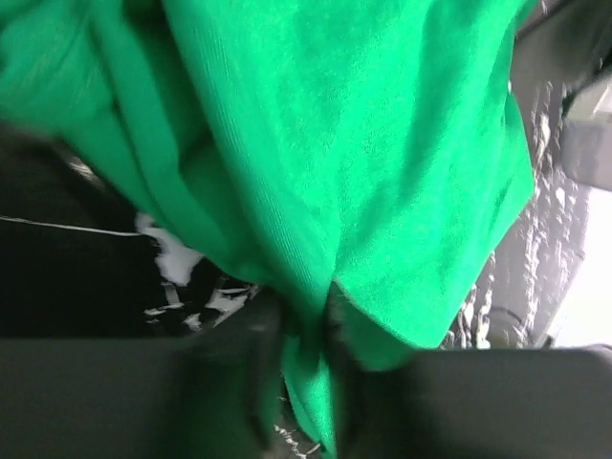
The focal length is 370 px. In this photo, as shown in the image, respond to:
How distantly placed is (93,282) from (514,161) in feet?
0.801

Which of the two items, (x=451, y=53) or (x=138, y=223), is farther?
(x=451, y=53)

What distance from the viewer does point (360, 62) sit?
149 mm

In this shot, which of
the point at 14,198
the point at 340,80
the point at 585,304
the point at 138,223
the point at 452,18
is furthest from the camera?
the point at 585,304

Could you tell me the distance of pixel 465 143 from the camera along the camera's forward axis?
0.193 metres

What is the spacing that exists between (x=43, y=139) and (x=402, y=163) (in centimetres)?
13.5

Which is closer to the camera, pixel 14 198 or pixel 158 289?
pixel 14 198

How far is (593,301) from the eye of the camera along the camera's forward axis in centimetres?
76.3

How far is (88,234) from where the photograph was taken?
0.327 ft

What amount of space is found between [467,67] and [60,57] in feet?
0.541

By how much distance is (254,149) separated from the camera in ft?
0.364

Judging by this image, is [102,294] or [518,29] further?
[518,29]

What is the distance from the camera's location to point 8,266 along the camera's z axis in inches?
3.51

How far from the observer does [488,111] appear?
0.676 feet

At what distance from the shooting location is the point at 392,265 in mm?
169

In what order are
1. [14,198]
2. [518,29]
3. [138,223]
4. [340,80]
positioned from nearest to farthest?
1. [14,198]
2. [138,223]
3. [340,80]
4. [518,29]

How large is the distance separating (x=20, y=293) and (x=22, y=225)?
0.017 metres

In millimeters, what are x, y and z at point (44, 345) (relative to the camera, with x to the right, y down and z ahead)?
(-26, 11, 37)

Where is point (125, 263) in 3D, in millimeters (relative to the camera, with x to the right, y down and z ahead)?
(-53, 9, 108)

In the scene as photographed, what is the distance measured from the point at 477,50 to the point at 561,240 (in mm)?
440

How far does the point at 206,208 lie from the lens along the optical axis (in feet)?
0.368

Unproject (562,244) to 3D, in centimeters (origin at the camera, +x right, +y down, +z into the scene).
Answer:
(36.1, 1.6, 52.2)

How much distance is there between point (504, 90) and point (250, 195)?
0.180 metres
